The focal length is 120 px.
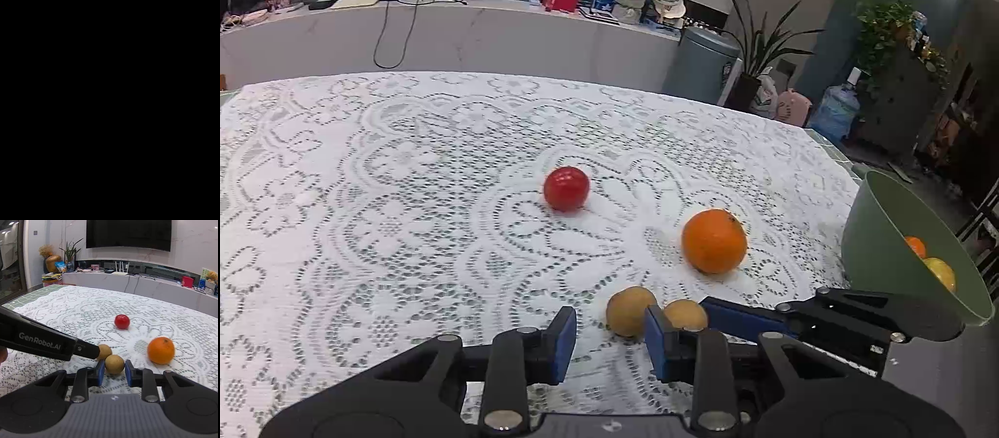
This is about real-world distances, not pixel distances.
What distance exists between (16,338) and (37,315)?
0.31 meters

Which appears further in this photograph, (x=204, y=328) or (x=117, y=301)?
(x=117, y=301)

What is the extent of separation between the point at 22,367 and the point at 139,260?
68.78 inches

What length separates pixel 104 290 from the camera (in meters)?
0.51

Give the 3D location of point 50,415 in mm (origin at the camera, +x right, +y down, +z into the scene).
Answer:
(-28, 39, 42)

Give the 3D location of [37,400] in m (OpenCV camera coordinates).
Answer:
(-0.038, 0.037, 0.050)

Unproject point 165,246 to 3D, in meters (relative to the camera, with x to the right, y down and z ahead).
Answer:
(0.657, -0.994, 1.154)

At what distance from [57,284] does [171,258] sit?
1.40 metres

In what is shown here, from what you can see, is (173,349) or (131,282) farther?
(131,282)

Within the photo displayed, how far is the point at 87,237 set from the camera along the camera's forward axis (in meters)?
1.52

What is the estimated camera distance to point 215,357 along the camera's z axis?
0.588 feet

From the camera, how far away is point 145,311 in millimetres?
343

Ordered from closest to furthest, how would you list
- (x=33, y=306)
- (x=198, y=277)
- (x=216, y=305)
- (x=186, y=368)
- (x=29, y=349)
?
(x=29, y=349)
(x=186, y=368)
(x=33, y=306)
(x=216, y=305)
(x=198, y=277)

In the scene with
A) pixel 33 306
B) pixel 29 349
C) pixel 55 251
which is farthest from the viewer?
pixel 55 251

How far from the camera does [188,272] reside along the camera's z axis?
1.26m

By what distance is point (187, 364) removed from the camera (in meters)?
0.17

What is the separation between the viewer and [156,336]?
9.59 inches

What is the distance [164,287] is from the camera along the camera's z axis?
1283 mm

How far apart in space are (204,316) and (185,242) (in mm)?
1403

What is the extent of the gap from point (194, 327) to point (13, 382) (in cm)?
40.8

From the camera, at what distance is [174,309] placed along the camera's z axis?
360 mm

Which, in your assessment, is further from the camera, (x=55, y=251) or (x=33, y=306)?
(x=55, y=251)

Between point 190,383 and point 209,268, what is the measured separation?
69.17 inches
